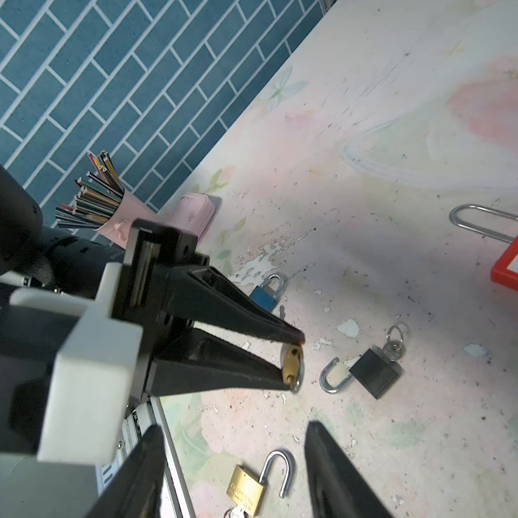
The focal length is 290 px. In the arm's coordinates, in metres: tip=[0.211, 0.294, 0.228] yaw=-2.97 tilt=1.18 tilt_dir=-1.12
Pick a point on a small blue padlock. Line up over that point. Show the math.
Small blue padlock: pixel (265, 295)
Where the gripper would land: (375, 473)
Gap right in the image ≈ -0.078 m
Gap up in the image ≈ 0.179 m
Image right, in the arm's axes = (cos(yaw), sin(yaw)) = (cos(-2.97), sin(-2.97)) = (-0.985, -0.171)
Image up, in the arm's axes = (-sin(yaw), cos(yaw)) = (0.171, -0.985)
Move = gap right × image right + gap up × image up = -0.078 × (-0.985, -0.171) + 0.179 × (0.171, -0.985) = (0.107, -0.163) m
Goal = tip + move = (0.211, 0.294) + (0.107, -0.163) = (0.318, 0.131) m
Length of the move = √(0.107² + (-0.163)²) = 0.195 m
Lined up already (within 0.02 m)? 0.195 ≥ 0.02, so no
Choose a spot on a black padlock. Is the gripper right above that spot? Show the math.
Black padlock: pixel (374, 372)
Where the gripper would land: (375, 473)
Gap right in the image ≈ 0.022 m
Gap up in the image ≈ 0.069 m
Image right, in the arm's axes = (cos(yaw), sin(yaw)) = (cos(-2.97), sin(-2.97)) = (-0.985, -0.171)
Image up, in the arm's axes = (-sin(yaw), cos(yaw)) = (0.171, -0.985)
Move = gap right × image right + gap up × image up = 0.022 × (-0.985, -0.171) + 0.069 × (0.171, -0.985) = (-0.010, -0.072) m
Goal = tip + move = (0.211, 0.294) + (-0.010, -0.072) = (0.201, 0.222) m
Length of the move = √((-0.010)² + (-0.072)²) = 0.073 m
Lined up (within 0.02 m)? 0.073 ≥ 0.02, so no
